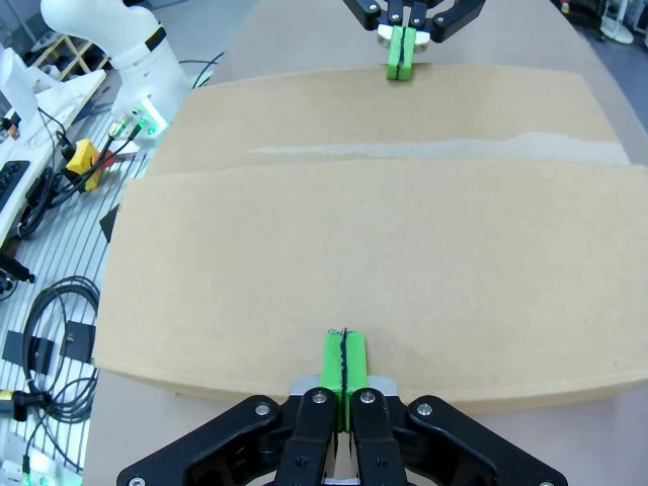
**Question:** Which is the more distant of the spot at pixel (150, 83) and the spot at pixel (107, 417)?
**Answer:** The spot at pixel (150, 83)

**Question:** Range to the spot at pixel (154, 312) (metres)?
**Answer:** ~0.177 m

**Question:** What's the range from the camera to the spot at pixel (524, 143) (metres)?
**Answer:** ~0.202 m

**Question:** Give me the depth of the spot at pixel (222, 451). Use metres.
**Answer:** ~0.082 m

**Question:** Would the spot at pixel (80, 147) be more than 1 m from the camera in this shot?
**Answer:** No

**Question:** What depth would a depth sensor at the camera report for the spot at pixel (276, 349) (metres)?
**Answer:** ~0.155 m

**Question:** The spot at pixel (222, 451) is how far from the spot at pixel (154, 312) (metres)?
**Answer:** ~0.116 m

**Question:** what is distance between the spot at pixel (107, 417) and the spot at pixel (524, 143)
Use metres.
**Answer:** ~0.396 m

